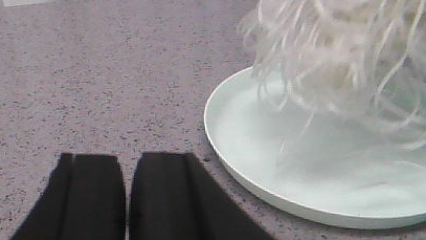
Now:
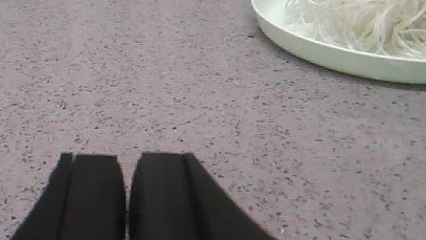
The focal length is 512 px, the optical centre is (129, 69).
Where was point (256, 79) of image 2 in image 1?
hidden
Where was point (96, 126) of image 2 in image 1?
out of view
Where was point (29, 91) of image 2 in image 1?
out of view
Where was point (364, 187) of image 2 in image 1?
out of view
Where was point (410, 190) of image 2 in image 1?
out of view
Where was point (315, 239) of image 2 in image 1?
out of view
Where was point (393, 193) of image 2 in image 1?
out of view
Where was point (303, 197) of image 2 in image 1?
out of view
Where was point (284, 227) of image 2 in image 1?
out of view
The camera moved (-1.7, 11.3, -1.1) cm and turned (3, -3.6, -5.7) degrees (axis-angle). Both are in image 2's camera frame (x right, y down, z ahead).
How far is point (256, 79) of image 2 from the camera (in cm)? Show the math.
Match in image 1: hidden, so can't triangulate
Depth ~ 31.6 cm
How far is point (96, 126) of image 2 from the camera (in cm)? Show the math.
Match in image 1: out of view, so can't triangulate
Depth ~ 27.1 cm
